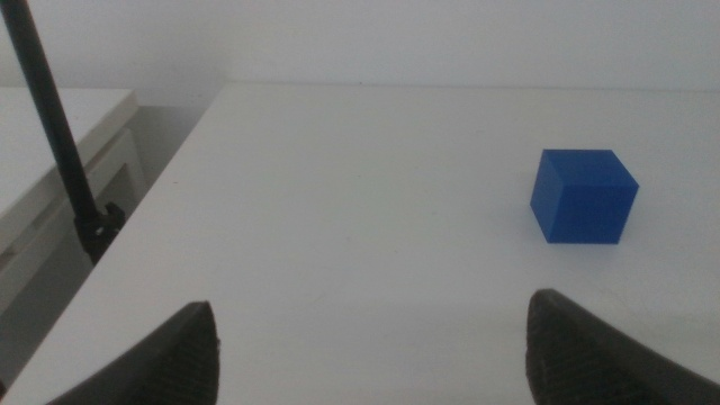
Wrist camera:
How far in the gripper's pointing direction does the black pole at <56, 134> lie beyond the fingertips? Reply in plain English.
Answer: 12.2in ahead.
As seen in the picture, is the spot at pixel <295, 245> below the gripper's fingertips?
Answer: No.
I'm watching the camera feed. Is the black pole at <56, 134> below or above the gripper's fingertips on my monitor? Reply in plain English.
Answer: In the photo, the black pole at <56, 134> is above the gripper's fingertips.
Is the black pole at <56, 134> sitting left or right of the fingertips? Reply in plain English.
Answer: I'm going with left.
